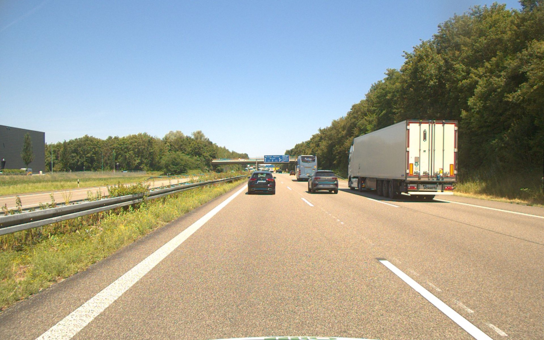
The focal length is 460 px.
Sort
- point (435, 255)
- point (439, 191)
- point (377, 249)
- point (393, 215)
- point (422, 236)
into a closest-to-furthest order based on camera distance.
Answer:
point (435, 255) → point (377, 249) → point (422, 236) → point (393, 215) → point (439, 191)

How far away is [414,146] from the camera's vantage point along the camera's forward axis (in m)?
22.1

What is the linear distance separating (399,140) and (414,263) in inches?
684

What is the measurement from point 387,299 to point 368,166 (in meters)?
26.4

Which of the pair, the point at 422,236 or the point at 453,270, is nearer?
the point at 453,270

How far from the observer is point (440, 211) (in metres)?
17.7

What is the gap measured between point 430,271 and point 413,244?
8.81 ft

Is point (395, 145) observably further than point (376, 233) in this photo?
Yes

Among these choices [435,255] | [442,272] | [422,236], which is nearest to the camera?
[442,272]

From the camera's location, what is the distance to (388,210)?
1811 cm

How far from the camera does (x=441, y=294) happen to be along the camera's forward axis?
18.9ft

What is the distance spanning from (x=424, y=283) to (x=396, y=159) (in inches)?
758

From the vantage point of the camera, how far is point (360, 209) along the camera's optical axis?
60.7 ft

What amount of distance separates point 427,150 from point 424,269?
15778 mm

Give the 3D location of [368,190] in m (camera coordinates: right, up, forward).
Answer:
(6.60, -1.59, 32.86)

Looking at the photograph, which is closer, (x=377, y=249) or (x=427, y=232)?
(x=377, y=249)

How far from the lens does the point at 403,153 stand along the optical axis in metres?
23.6

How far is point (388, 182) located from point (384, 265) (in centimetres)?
1977

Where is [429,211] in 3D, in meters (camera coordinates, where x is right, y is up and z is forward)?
(5.97, -1.63, 17.80)

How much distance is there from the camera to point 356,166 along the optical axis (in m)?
35.5

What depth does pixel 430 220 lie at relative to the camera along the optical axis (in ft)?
47.7

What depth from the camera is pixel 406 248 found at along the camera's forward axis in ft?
30.2

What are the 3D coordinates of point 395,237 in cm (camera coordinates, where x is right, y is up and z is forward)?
(282, -158, 1079)
